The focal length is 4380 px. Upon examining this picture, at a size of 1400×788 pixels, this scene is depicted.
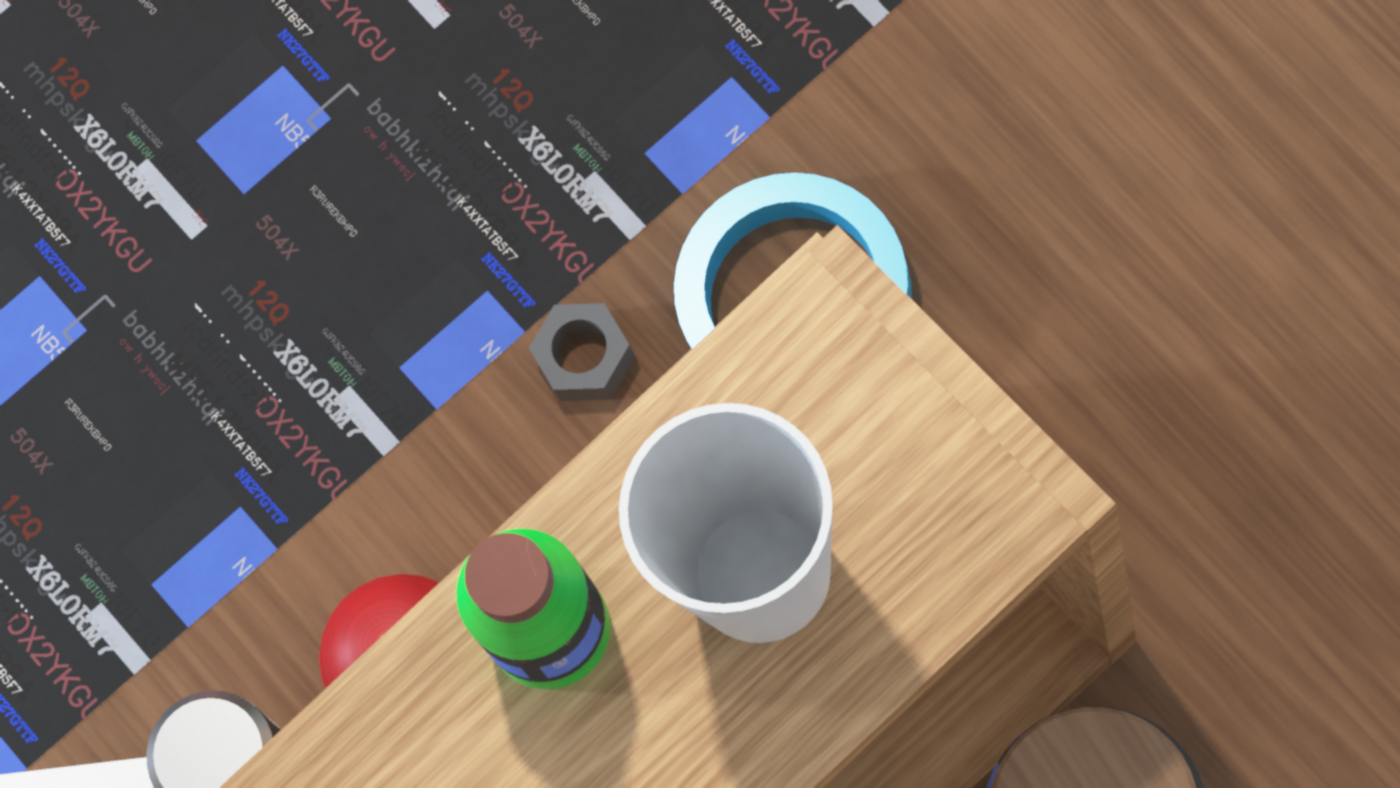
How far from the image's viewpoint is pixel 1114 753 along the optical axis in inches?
67.78

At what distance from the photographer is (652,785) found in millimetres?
1617

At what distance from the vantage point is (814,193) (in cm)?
191.5

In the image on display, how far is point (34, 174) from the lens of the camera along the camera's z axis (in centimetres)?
301.1

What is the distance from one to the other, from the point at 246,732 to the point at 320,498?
3.801ft

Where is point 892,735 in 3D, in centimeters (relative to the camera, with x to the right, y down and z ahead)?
(8.2, 14.5, 186.0)

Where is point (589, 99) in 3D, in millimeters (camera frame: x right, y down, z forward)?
(-75, -200, 2974)

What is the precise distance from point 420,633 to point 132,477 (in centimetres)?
133.3

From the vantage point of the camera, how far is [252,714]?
177.5 cm

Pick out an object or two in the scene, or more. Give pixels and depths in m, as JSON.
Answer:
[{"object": "cup", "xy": [732, 520], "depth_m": 1.635}, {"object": "bottle", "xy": [533, 608], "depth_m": 1.545}]

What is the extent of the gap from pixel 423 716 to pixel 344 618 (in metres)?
0.228

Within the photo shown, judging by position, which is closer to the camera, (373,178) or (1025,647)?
(1025,647)

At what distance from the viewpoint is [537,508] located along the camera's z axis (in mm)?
1649

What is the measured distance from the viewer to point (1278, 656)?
1862 mm

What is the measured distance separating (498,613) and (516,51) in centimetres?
148.1

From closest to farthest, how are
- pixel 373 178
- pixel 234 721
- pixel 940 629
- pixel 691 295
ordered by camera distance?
pixel 940 629, pixel 234 721, pixel 691 295, pixel 373 178

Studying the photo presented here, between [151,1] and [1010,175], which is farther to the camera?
[151,1]

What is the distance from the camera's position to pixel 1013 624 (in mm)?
1865
